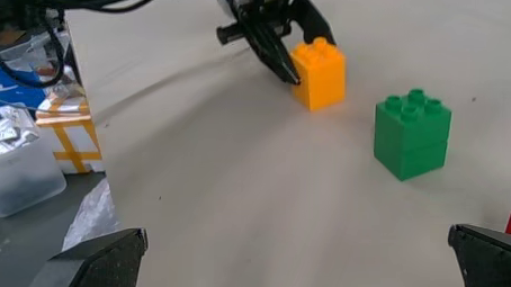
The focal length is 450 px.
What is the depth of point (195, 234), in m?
0.24
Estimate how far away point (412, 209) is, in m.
0.24
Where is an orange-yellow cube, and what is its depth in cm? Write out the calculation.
Location: (320, 62)
Opposite edges: (316, 38), (321, 107)
Apparent size = sqrt((321 - 316)**2 + (107 - 38)**2) = 69 px
Physical size ~ 4.9 cm
Depth = focal length * physical size / apparent size = 450 * 4.9 / 69 = 32.0 cm
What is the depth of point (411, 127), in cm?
23.7
